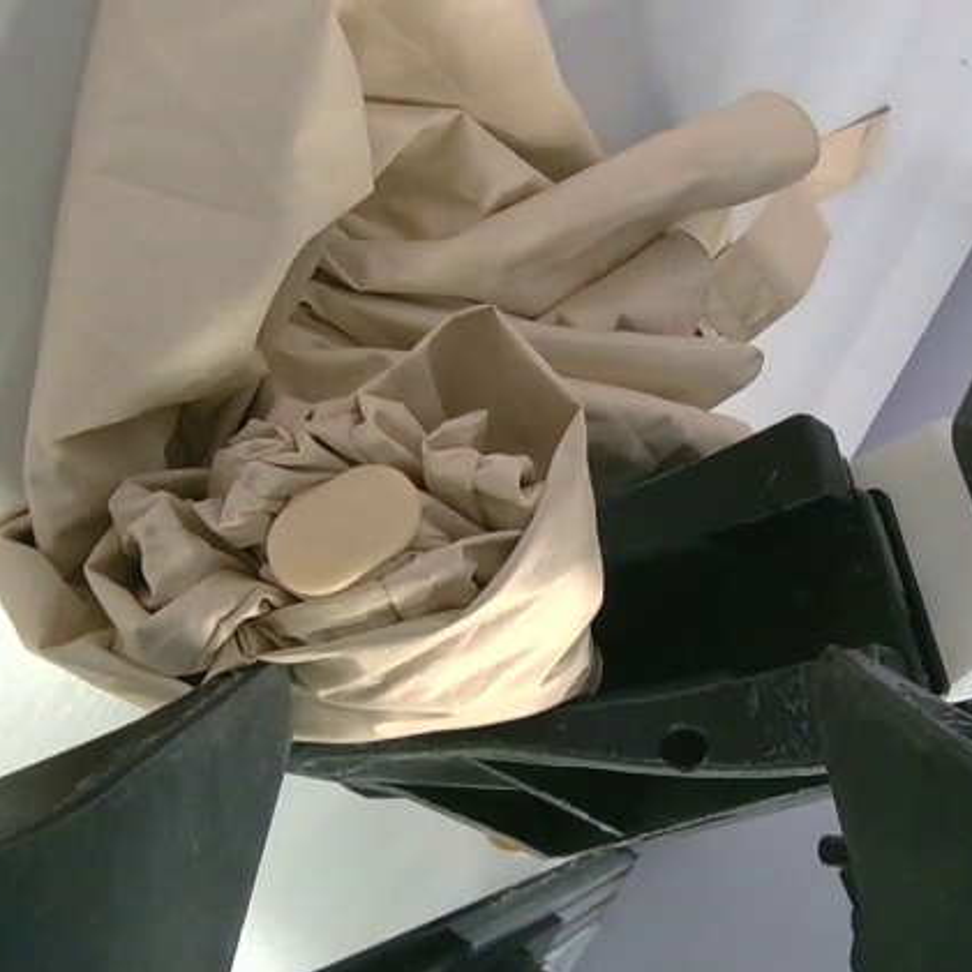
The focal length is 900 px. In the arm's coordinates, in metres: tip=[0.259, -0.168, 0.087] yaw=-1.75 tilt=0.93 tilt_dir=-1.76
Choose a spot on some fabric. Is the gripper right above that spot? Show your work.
Fabric: at (354, 241)
Where the gripper would land: (545, 656)
Gap right in the image ≈ 0.036 m (as if seen from straight overhead; perspective puts the point's pixel left of the landing spot)
Gap up in the image ≈ 0.033 m
Image right, in the arm's axes = (cos(yaw), sin(yaw)) = (cos(-1.75), sin(-1.75)) = (-0.178, -0.984)
Image up, in the arm's axes = (-sin(yaw), cos(yaw)) = (0.984, -0.178)
Move = gap right × image right + gap up × image up = 0.036 × (-0.178, -0.984) + 0.033 × (0.984, -0.178) = (0.026, -0.041) m
Goal = tip + move = (0.259, -0.168) + (0.026, -0.041) = (0.285, -0.209) m
Distance to move = √(0.026² + (-0.041)²) = 0.049 m
Lined up (within 0.02 m)? 0.049 ≥ 0.02, so no
